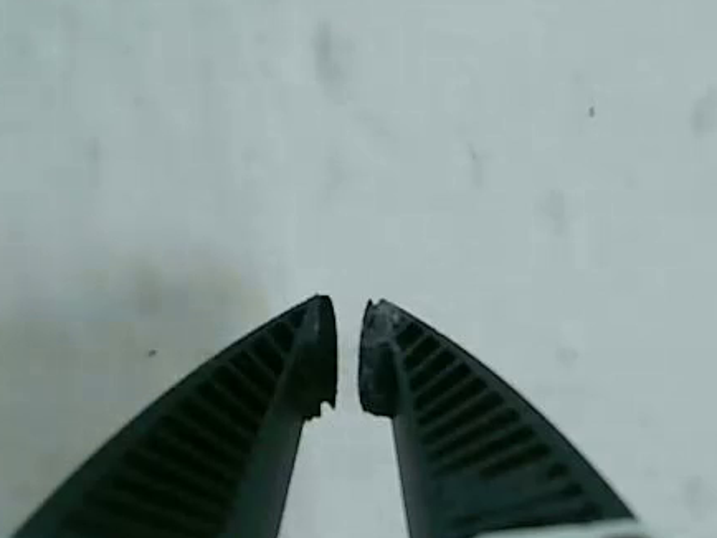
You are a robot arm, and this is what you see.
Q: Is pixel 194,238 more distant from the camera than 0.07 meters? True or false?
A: true
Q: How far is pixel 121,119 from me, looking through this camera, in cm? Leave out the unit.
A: 14.4
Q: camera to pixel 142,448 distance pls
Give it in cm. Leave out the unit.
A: 9.5
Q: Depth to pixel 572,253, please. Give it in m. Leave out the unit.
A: 0.178
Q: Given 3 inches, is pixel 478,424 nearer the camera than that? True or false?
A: false
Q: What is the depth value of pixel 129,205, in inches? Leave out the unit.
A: 5.7
